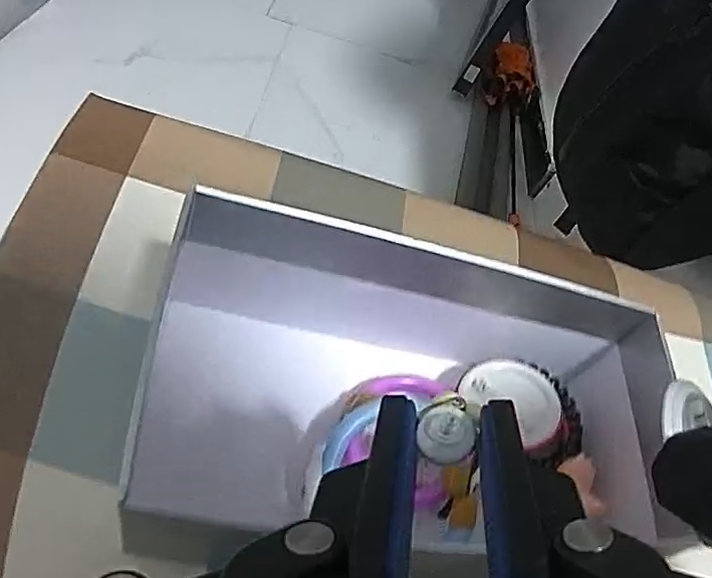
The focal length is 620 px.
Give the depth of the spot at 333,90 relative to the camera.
about 39.9 inches
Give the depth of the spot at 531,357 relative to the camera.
about 9.9 inches
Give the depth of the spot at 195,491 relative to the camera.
about 7.5 inches
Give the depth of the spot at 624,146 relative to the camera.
about 19.9 inches
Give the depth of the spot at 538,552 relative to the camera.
about 3.0 inches
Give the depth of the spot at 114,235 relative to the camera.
about 9.1 inches
